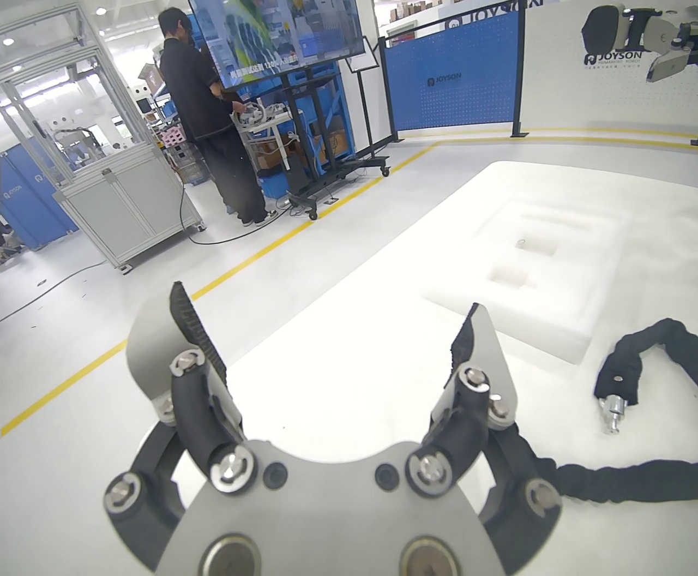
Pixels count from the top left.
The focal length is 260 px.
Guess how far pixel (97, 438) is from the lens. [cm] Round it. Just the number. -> 112
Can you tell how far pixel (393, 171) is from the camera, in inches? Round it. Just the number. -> 108
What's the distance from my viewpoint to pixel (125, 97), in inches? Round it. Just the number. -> 84
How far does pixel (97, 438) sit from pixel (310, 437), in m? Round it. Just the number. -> 1.45
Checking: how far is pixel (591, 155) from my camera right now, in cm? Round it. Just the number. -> 194
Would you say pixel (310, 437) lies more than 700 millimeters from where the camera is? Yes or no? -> No
